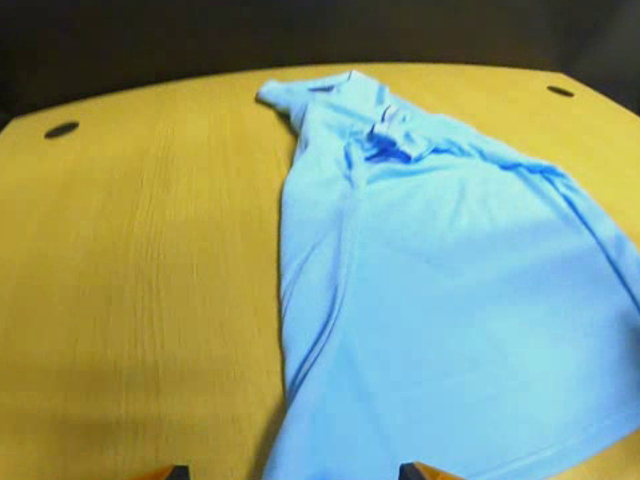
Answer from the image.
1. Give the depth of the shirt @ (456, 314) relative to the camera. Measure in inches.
10.6 inches
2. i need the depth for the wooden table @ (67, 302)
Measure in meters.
0.277 meters
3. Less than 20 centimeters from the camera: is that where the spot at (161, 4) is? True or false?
false
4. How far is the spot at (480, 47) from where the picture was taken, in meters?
0.682 meters
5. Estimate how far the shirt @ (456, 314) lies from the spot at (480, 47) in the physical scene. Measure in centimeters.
65.4 centimeters
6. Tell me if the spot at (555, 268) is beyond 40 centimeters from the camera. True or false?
false
